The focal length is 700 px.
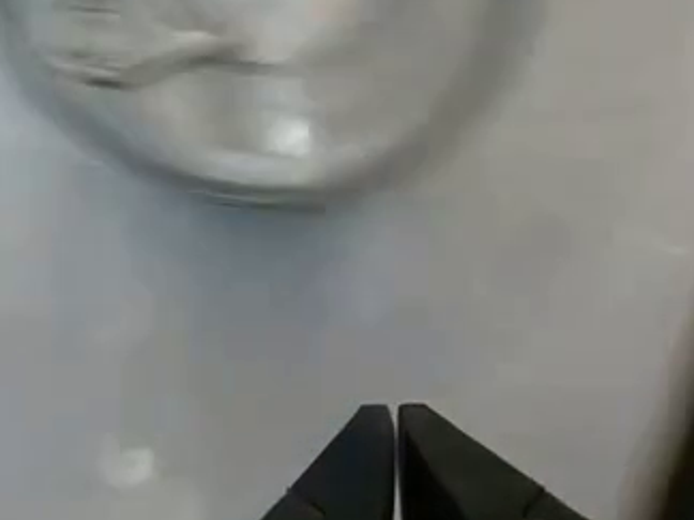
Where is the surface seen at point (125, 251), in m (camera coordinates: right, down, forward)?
(-0.045, -0.002, 0.141)

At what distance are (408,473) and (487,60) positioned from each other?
0.10 meters

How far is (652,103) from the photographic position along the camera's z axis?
0.16m

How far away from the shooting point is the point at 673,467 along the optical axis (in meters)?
0.17

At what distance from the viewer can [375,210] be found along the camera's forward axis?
0.15 meters

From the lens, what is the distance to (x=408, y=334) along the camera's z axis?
15.4cm

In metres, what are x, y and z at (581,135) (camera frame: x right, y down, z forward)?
(0.053, -0.028, 0.160)

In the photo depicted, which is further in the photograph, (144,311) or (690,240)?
(690,240)

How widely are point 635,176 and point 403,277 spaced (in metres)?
0.06

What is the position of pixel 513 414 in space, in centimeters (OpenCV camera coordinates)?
(3.8, 3.6, 16.0)

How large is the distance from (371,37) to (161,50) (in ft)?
0.14

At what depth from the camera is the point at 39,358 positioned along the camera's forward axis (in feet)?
0.46

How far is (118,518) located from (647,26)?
16.0cm

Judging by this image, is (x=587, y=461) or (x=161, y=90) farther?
(x=587, y=461)

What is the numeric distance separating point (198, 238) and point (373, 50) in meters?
0.05

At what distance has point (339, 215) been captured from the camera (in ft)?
0.49

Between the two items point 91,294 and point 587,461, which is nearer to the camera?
point 91,294

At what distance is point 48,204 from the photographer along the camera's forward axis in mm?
138

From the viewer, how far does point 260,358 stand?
5.82 inches

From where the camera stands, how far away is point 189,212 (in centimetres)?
14.3

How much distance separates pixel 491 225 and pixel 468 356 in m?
0.03
